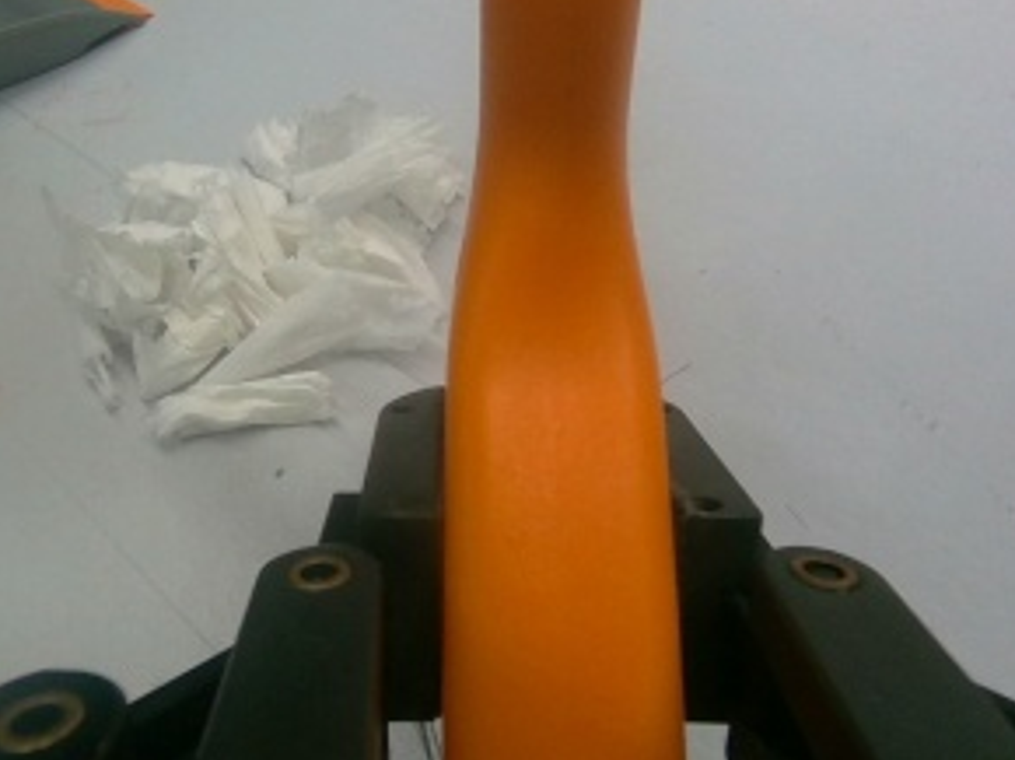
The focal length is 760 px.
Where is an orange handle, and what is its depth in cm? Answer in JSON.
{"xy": [565, 733], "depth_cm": 6.7}
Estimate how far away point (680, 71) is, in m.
0.292
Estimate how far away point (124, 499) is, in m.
0.219
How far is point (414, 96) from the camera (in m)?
0.306
